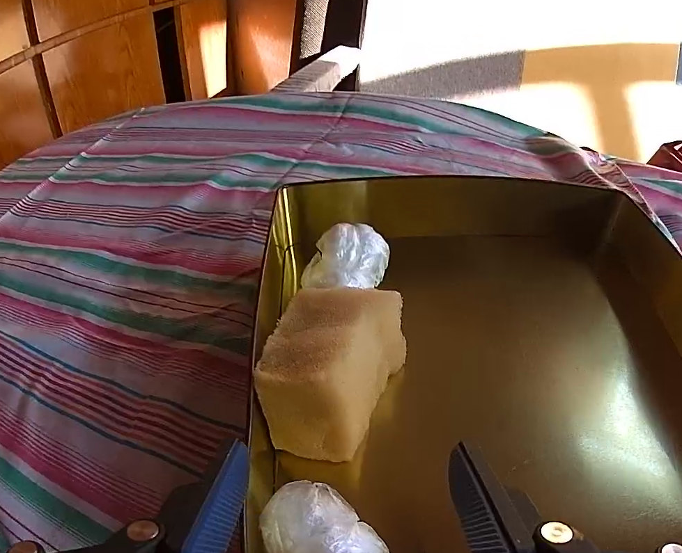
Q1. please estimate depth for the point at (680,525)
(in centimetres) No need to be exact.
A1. ~14 cm

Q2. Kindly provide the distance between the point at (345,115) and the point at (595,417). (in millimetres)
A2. ~424 mm

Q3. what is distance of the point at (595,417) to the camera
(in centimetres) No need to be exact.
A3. ~20 cm

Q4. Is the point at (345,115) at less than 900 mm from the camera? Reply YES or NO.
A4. YES

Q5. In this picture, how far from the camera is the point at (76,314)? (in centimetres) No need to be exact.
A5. ~27 cm

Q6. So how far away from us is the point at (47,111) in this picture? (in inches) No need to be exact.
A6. ~26 in

